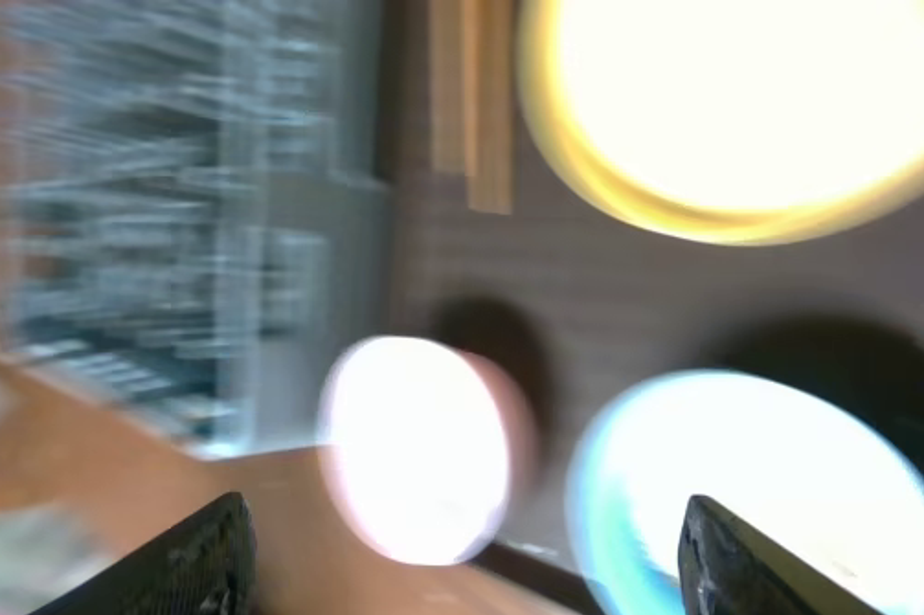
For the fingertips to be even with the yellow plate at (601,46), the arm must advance 24.2 cm.
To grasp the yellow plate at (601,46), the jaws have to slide right.
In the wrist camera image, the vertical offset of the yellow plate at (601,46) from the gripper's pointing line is 7.6 cm up.
